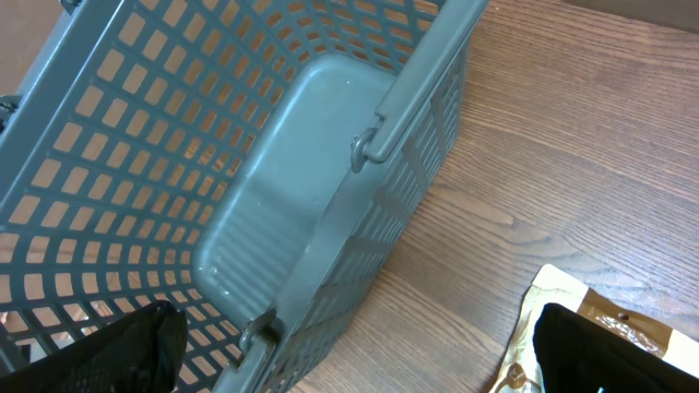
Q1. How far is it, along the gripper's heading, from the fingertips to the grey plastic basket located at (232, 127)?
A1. 35.5 cm.

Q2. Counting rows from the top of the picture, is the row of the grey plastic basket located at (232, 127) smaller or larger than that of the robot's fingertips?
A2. Smaller.

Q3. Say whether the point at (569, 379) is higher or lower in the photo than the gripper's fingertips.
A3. Lower.

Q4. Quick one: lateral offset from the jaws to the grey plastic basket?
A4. Left by 14.4 cm.

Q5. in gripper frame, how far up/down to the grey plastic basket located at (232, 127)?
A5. Down by 4.1 cm.

